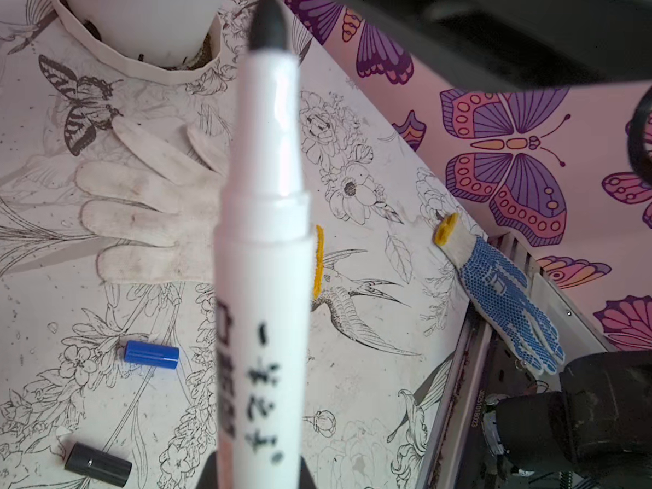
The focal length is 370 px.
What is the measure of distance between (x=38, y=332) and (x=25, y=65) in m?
0.201

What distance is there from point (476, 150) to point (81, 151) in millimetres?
508

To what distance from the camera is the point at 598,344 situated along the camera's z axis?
2.038 ft

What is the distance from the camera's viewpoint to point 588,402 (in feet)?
1.054

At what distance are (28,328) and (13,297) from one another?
2.1 centimetres

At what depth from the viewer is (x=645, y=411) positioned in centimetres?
29.9

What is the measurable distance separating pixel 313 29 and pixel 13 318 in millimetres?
538

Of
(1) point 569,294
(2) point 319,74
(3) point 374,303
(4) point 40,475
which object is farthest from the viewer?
(1) point 569,294

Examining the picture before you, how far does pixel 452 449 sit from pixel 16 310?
371mm

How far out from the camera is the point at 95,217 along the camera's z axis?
0.237 metres

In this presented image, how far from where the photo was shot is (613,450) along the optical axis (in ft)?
0.988

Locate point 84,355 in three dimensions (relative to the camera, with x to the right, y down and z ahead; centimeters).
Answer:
(-15.0, 6.4, 20.2)

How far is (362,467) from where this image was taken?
296 mm

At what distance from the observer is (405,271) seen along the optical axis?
0.437 metres

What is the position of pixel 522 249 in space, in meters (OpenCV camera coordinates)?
(0.283, 0.009, 0.617)

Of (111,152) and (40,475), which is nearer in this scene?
(40,475)

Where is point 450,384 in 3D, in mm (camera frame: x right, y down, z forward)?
(123, 136, 402)

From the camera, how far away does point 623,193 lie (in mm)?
547

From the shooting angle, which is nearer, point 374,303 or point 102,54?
point 102,54

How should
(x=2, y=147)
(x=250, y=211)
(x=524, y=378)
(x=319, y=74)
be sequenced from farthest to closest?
1. (x=319, y=74)
2. (x=524, y=378)
3. (x=2, y=147)
4. (x=250, y=211)

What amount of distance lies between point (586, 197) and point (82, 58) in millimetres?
612

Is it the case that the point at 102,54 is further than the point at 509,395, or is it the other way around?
the point at 509,395

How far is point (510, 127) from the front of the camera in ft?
1.795
